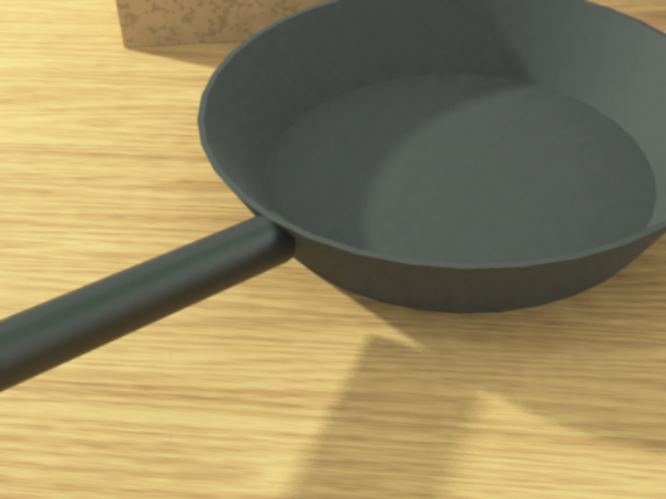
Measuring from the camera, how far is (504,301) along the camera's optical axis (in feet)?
1.363

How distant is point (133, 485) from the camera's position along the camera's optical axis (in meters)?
0.366

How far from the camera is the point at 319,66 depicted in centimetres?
55.1

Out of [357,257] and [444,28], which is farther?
[444,28]

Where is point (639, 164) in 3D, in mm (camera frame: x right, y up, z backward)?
(147, 41, -499)

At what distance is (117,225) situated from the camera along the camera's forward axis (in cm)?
48.3

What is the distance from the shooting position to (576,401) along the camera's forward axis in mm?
389

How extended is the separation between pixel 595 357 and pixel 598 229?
0.250 ft

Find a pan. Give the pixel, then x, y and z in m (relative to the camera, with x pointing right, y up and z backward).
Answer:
(408,165), at (0.037, 0.041, -0.505)

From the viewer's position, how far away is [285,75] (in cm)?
53.7

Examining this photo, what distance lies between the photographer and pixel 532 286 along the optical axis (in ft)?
1.326

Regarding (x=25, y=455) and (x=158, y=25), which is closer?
(x=25, y=455)

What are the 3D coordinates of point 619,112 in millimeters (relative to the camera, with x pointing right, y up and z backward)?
(146, 69, -527)

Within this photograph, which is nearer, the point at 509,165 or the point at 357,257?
the point at 357,257

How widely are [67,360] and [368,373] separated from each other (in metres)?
0.117

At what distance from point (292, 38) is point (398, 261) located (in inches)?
7.82

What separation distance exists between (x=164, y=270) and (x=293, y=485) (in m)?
0.089

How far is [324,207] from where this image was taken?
48.1cm
